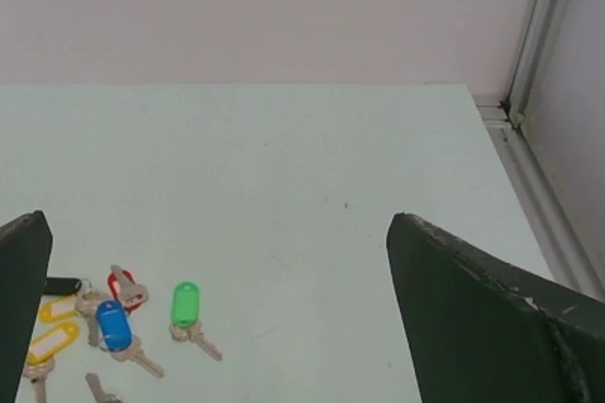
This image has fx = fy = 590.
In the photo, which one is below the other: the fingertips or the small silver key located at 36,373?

the small silver key located at 36,373

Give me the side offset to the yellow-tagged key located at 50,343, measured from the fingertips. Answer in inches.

5.5 left

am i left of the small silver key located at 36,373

no

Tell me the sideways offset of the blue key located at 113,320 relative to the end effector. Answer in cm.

8.8 left

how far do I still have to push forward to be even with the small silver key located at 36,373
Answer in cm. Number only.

7.8

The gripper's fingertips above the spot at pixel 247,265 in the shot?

yes

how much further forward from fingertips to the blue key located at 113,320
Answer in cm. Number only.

12.2

